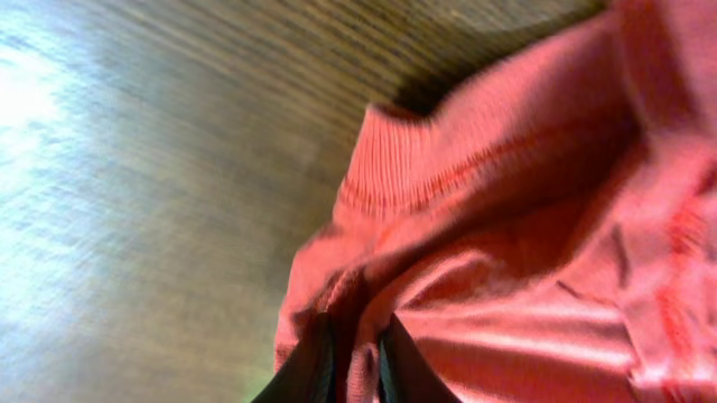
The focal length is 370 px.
- What is the range offset of point column 232, row 273 behind point column 288, row 62? No need to be exact.
- 33 mm.
- Point column 592, row 144 — depth? No need to be exact.
- 72 mm.
- Figure out whether point column 168, row 301 or point column 475, row 20 is nearer the camera.
- Point column 475, row 20.
- Where along the depth axis is point column 103, row 231, counting from the camera? No need to be exact.
- 88 mm.
- what is distance of point column 443, row 317 to the camera
No need to be exact.
- 93 mm.
